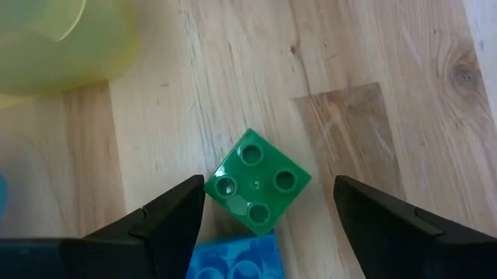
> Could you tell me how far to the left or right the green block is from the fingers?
0.8 cm left
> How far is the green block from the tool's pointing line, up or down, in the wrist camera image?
0.7 cm up
